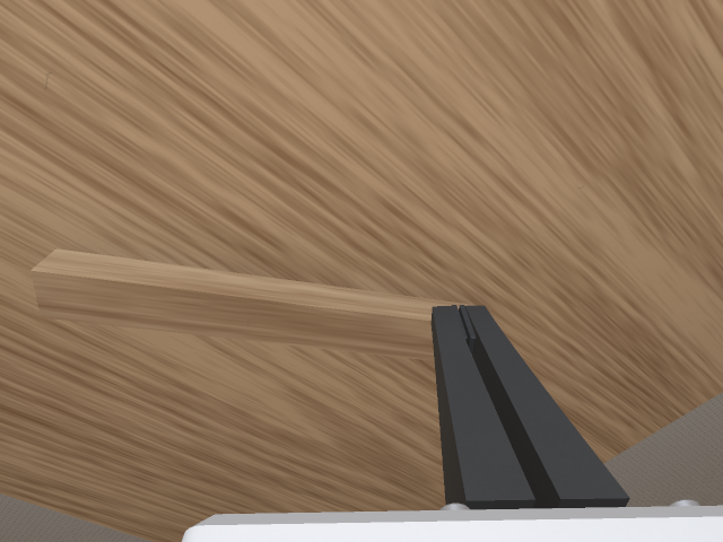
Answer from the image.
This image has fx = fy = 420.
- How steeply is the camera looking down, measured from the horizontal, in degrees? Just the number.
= 59
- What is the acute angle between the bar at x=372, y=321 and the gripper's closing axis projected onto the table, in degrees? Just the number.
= 12
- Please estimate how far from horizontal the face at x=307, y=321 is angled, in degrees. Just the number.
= 0
